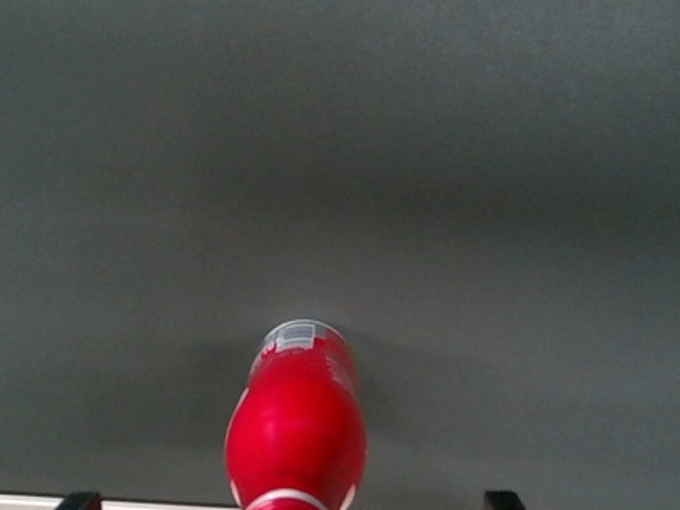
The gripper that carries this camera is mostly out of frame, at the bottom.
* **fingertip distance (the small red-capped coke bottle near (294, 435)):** 4.8 cm
